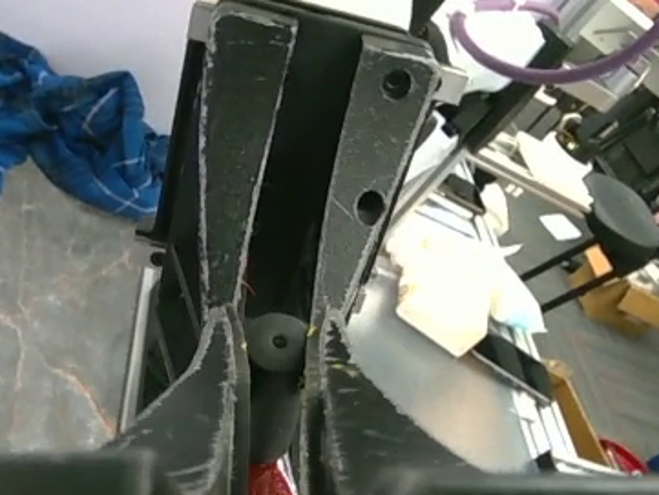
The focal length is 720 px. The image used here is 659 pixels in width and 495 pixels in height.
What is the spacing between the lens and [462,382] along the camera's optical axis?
89.0 centimetres

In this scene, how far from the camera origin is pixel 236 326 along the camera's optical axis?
0.131 meters

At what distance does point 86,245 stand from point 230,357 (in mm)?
612

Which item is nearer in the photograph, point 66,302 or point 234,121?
point 234,121

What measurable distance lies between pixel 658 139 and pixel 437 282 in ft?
11.891

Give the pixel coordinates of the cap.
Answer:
[280, 340]

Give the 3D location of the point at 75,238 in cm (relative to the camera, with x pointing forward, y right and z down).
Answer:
(68.3, -24.7, -0.9)

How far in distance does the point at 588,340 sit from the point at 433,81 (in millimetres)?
3045

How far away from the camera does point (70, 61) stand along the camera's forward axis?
75.8 cm

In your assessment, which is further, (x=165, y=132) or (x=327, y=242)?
(x=165, y=132)

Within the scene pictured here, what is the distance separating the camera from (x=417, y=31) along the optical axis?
27.0cm

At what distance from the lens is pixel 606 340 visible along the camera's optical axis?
3.111 m

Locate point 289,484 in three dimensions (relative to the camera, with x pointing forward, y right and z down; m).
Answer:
(0.157, -0.009, 0.052)

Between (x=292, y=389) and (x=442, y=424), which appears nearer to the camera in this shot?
(x=292, y=389)

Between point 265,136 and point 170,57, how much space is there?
63.4 centimetres

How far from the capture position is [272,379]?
14.0 centimetres

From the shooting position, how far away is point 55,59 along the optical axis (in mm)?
754

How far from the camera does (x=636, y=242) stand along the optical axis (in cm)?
193.6
